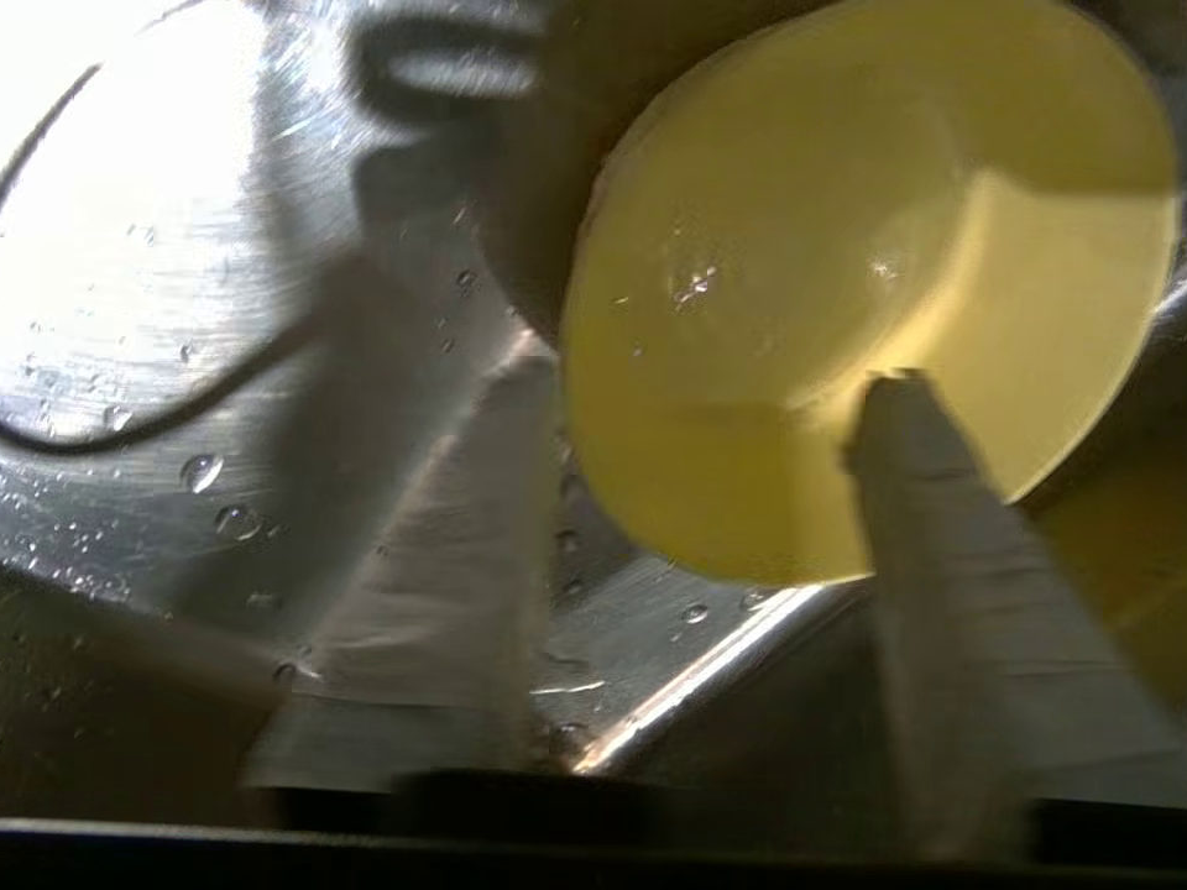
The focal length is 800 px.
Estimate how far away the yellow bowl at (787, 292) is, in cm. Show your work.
Real size ≈ 12.2 cm
Edges: (569, 292), (1160, 292)
Size in the image = 1160 - 569 = 591 px
Distance = focal length * real size / size in the image = 800 * 12.2 / 591 = 16.5 cm
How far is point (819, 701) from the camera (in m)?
0.262
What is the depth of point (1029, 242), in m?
0.170
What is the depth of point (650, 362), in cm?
17.3
